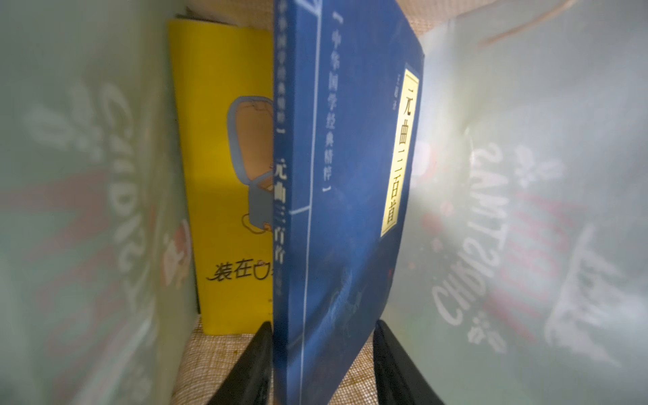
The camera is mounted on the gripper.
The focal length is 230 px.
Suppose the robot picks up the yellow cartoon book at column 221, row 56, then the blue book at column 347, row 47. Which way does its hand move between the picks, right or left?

right

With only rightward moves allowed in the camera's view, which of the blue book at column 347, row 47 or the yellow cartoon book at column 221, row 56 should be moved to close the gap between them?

the yellow cartoon book

